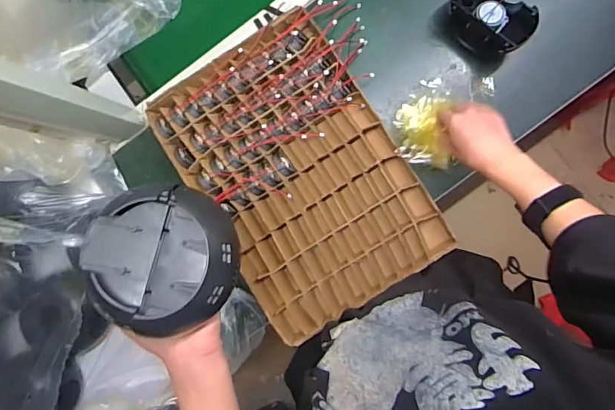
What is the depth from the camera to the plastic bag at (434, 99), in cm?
68.5
